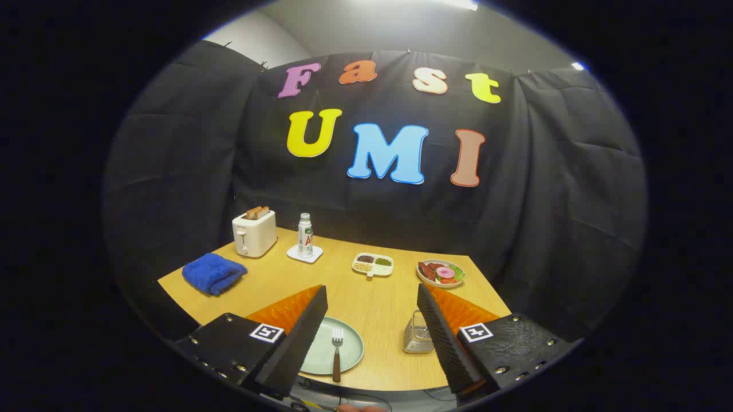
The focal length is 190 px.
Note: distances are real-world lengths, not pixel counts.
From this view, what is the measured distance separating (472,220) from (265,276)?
0.94 meters

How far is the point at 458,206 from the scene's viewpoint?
0.83 meters

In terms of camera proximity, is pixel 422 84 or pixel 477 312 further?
pixel 422 84

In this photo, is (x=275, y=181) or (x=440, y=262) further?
(x=275, y=181)

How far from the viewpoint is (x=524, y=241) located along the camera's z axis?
0.72 metres

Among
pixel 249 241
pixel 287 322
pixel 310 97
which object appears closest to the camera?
pixel 287 322

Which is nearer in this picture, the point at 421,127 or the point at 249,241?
the point at 249,241

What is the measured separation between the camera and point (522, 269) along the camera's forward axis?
0.68 meters

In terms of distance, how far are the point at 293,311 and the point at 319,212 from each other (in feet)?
2.87

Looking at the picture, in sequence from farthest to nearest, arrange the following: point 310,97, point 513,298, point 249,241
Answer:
1. point 310,97
2. point 513,298
3. point 249,241

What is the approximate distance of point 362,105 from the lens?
819 millimetres

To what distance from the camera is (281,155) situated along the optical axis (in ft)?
3.06

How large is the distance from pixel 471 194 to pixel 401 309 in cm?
66.9

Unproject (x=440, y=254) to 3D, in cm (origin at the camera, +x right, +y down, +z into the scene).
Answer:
(34.8, 23.8, 88.8)

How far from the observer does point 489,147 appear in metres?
0.75

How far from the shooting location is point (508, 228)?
797 millimetres

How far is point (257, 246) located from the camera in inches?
24.96

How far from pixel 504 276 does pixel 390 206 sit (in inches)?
31.19

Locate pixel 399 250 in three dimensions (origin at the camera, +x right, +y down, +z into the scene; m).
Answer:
(0.138, 0.211, 0.899)

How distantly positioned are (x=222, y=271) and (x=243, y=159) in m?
0.94

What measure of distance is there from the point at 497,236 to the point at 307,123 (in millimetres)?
1235

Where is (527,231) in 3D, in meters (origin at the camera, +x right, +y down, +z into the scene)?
(0.798, 0.105, 0.707)

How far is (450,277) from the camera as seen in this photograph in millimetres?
643
